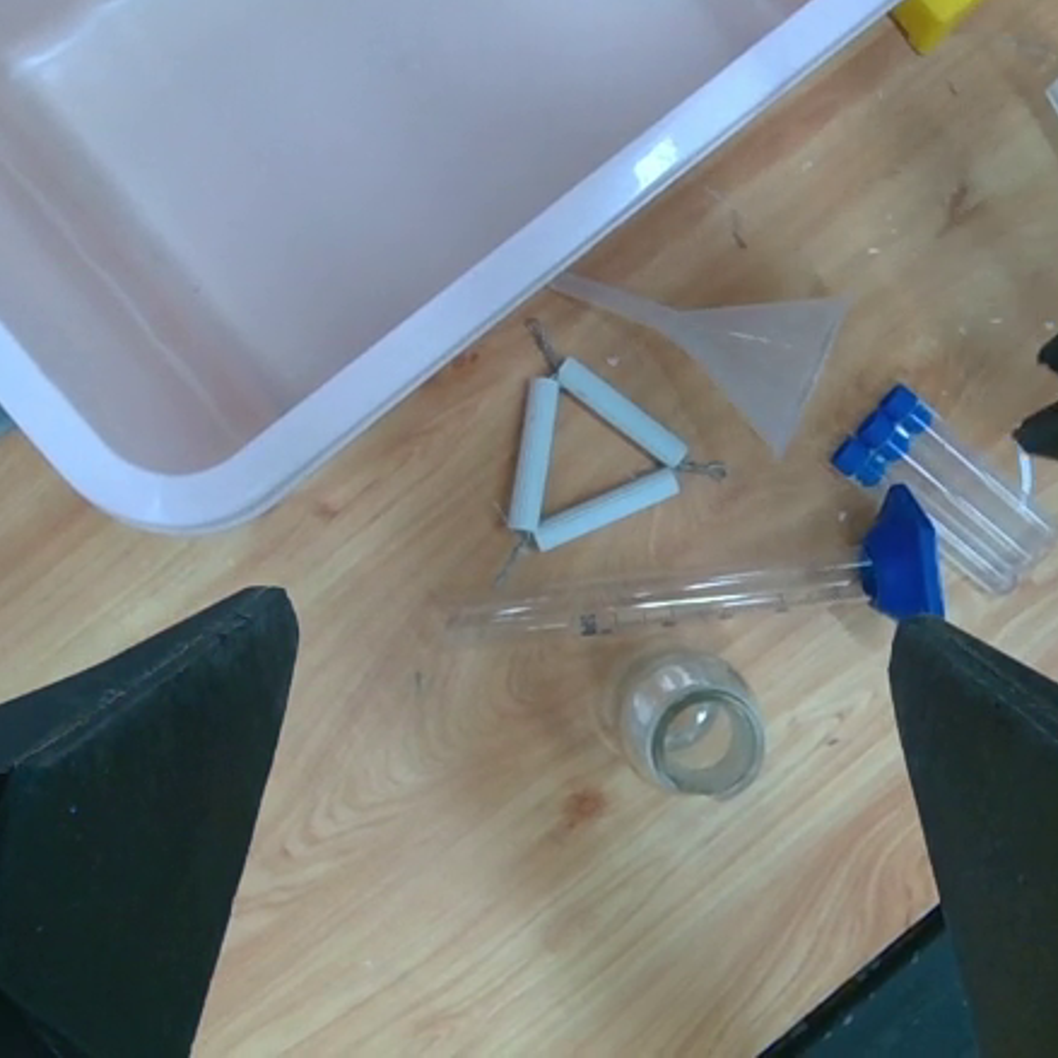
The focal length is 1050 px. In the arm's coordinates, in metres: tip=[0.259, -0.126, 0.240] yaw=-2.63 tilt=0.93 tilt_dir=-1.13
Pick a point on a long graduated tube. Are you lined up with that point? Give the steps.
Long graduated tube: at (639, 601)
Where the gripper would land if lowered vertically: (541, 572)
Gap right in the image: about 0.036 m
Gap up in the image: about -0.010 m
Image right, in the arm's axes = (cos(yaw), sin(yaw)) = (cos(-2.63), sin(-2.63)) = (-0.872, -0.490)
Image up, in the arm's axes = (-sin(yaw), cos(yaw)) = (0.490, -0.872)
Move = gap right * image right + gap up * image up = 0.036 * (-0.872, -0.490) + (-0.010) * (0.490, -0.872) = (-0.036, -0.009) m
Target = tip + move = (0.259, -0.126) + (-0.036, -0.009) = (0.223, -0.135) m
Length of the move = sqrt((-0.036)^2 + (-0.009)^2) = 0.037 m
Lined up (within 0.02 m)? 0.037 >= 0.02, so no
